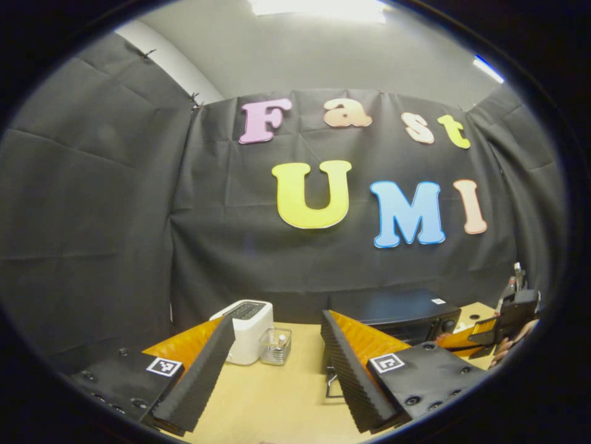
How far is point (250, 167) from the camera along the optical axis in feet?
3.13

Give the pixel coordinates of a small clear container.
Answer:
(276, 345)

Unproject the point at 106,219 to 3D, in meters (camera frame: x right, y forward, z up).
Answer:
(-0.709, 0.490, 0.018)

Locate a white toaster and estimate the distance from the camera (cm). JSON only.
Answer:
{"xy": [247, 322], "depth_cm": 46.4}

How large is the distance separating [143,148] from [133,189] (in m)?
0.26

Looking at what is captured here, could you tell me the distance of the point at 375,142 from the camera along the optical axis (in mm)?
928

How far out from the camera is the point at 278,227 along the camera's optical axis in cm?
85.5

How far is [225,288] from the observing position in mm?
845

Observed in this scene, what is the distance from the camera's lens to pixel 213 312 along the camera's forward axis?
832 millimetres

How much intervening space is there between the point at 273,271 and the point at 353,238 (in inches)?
14.86

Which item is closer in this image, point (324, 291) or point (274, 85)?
point (324, 291)

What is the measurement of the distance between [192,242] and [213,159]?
0.54m

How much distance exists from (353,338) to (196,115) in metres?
1.57

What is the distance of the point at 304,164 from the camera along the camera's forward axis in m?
0.93

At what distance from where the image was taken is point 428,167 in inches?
34.05

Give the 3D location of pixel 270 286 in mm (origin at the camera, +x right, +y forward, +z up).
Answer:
(-105, 822, -322)

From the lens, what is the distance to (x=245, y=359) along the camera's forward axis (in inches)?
16.64

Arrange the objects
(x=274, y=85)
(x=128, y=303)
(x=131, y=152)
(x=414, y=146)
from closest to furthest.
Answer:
(x=128, y=303) → (x=131, y=152) → (x=414, y=146) → (x=274, y=85)

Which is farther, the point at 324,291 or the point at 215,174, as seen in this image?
the point at 215,174
